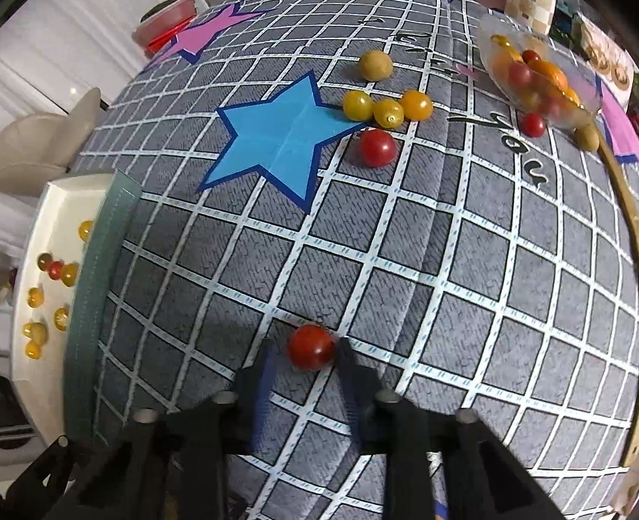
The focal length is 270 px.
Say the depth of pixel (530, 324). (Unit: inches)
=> 4.3 in
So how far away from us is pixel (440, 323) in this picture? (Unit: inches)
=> 4.8 in
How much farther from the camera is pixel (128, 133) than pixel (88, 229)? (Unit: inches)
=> 2.1 in
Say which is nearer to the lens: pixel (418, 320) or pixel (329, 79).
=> pixel (418, 320)
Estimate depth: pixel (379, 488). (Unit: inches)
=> 4.0 in
